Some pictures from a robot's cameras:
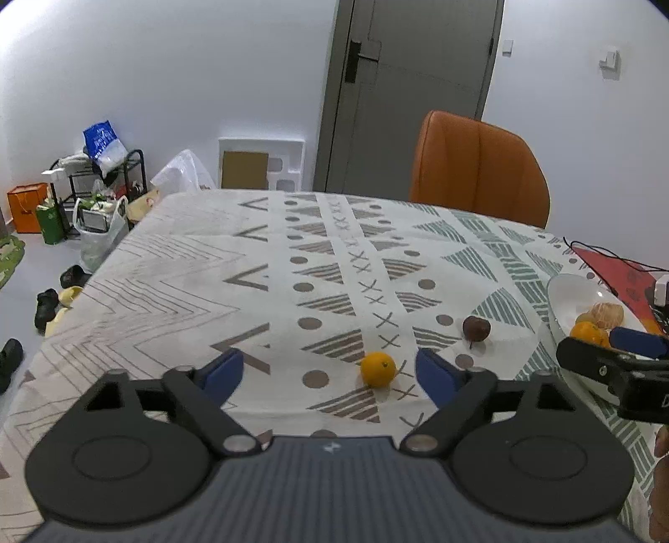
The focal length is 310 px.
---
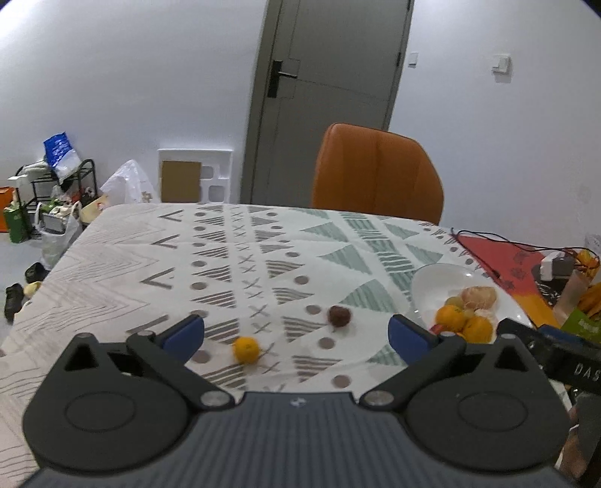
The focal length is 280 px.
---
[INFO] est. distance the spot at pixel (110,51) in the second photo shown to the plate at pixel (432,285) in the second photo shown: 190.6 cm
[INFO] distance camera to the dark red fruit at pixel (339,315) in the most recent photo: 29.1 cm
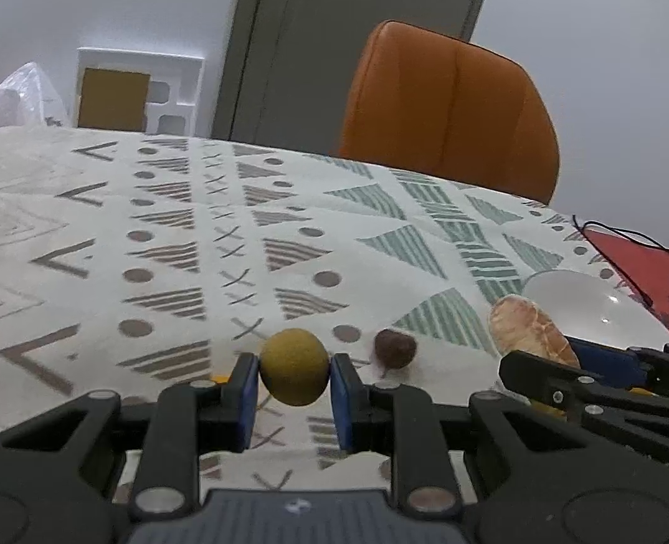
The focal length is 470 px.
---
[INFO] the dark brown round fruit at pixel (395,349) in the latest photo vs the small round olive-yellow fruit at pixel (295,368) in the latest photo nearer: The small round olive-yellow fruit
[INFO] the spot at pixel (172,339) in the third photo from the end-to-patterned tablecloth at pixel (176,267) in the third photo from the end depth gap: 7.2 cm
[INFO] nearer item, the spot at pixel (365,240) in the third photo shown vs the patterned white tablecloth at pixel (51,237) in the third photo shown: The patterned white tablecloth at pixel (51,237) in the third photo shown
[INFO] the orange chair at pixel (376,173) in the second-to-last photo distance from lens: 82.4 cm
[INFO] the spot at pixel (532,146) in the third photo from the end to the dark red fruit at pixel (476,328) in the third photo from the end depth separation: 85.2 cm
